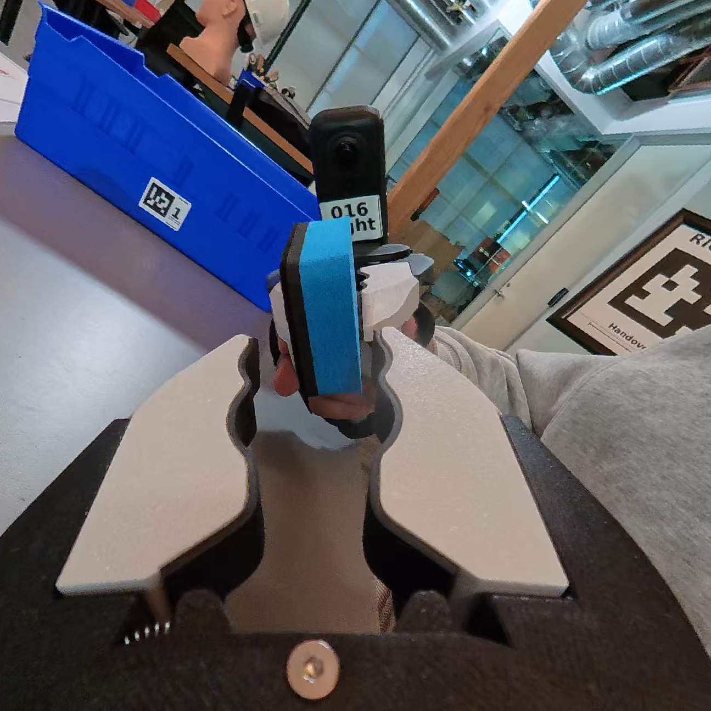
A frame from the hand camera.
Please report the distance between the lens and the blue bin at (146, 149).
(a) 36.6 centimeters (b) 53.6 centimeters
a
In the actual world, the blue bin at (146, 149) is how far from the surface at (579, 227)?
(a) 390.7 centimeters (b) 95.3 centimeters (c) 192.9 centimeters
a
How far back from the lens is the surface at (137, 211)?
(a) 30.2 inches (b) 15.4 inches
b
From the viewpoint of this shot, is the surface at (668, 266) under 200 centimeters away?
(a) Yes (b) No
a
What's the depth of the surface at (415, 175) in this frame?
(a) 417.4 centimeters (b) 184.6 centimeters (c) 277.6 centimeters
c
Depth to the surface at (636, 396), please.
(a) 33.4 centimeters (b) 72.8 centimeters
a
